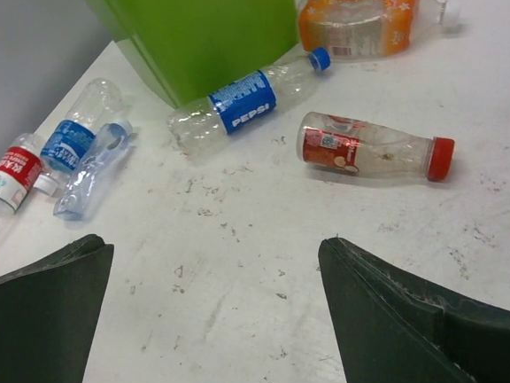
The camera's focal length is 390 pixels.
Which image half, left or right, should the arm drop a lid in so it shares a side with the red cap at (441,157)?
right

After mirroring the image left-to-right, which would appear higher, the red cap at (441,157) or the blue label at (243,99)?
the blue label

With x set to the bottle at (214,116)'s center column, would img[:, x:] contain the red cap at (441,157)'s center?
yes

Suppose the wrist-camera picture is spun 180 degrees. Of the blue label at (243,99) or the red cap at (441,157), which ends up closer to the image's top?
the red cap

